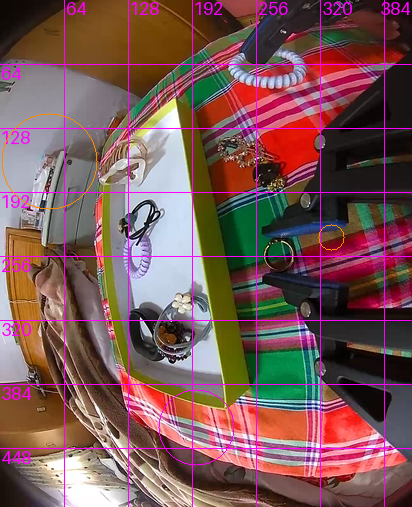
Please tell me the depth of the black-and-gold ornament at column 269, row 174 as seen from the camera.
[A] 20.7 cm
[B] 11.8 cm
[B]
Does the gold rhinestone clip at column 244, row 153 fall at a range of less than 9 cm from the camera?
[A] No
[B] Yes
[A]
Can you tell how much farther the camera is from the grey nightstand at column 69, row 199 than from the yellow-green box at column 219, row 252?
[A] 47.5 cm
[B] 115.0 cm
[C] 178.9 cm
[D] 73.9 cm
[A]
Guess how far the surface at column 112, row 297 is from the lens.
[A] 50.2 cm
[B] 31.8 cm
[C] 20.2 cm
[C]
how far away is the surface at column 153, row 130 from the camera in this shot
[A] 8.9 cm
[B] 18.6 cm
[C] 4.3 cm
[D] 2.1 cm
[B]
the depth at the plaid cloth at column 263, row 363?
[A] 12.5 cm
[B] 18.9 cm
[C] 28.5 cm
[A]
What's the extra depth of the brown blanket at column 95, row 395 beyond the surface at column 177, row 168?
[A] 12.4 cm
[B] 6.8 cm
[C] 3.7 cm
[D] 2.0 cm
[A]
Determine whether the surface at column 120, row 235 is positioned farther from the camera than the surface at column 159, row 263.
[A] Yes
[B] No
[A]
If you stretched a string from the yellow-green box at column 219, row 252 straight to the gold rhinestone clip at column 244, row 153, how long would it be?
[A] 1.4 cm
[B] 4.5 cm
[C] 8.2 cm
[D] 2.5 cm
[C]
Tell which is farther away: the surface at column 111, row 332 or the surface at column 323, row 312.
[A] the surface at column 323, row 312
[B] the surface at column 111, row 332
[B]
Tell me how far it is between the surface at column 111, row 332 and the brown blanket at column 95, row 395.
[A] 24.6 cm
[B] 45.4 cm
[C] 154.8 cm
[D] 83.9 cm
[A]
